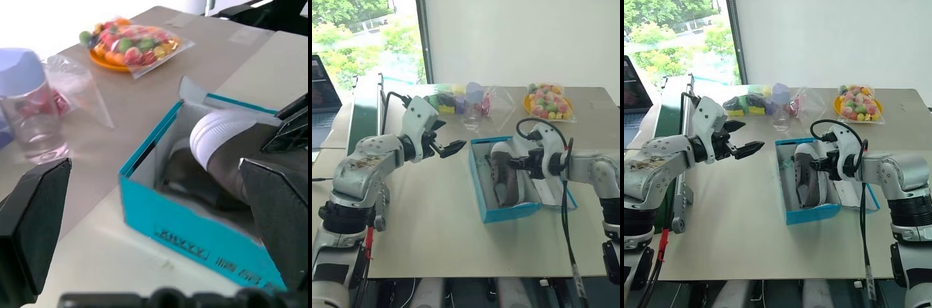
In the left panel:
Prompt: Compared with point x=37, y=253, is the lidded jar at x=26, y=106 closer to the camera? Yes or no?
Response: No

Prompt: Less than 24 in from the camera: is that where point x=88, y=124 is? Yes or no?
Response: Yes

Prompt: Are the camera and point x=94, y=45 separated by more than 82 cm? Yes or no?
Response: No

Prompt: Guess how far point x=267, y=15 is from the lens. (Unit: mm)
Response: Estimated at 924 mm.

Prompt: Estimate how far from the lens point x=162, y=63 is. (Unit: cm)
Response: I'd estimate 46.0 cm.

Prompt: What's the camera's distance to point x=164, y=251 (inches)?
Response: That's 9.7 in.

